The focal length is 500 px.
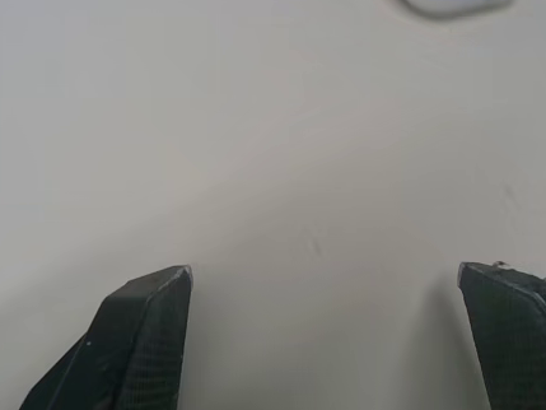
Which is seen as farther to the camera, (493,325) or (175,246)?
(175,246)

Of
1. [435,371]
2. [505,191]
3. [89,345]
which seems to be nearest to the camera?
[89,345]

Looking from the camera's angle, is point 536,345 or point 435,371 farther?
point 435,371

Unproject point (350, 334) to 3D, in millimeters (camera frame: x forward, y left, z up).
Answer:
(102, -16, -27)

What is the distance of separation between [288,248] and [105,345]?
52mm

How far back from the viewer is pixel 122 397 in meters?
0.06

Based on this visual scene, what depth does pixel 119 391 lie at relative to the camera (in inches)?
2.42

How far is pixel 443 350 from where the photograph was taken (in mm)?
101

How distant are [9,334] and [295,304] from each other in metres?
0.06

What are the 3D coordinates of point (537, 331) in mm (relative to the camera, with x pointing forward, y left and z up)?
(69, -38, -18)

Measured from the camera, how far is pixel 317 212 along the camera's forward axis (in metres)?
0.12

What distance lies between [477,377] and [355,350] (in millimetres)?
25

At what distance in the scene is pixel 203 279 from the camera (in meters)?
0.10

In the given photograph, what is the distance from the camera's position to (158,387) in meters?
0.08

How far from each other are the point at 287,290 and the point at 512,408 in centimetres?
4.8

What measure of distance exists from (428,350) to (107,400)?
0.07 m

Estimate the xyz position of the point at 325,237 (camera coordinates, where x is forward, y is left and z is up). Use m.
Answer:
(0.115, -0.012, -0.007)

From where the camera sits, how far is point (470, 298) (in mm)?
97

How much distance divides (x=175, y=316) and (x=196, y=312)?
0.45 inches

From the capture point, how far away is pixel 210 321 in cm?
10.0

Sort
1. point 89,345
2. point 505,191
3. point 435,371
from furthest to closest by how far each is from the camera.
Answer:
point 505,191, point 435,371, point 89,345

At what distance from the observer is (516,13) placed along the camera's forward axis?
0.569ft

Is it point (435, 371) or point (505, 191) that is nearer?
point (435, 371)
